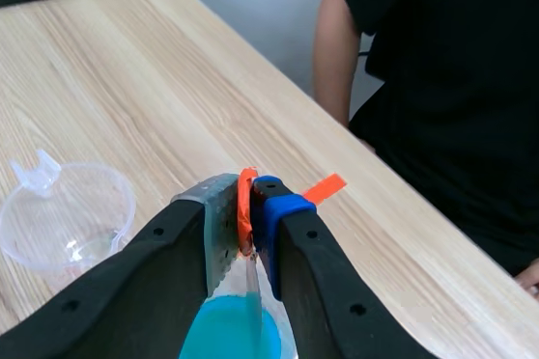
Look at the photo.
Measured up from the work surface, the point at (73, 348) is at 28.1 cm.
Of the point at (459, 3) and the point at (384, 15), the point at (459, 3) is higher.
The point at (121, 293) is 27.5 cm above the work surface.
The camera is 34.4 cm above the work surface.
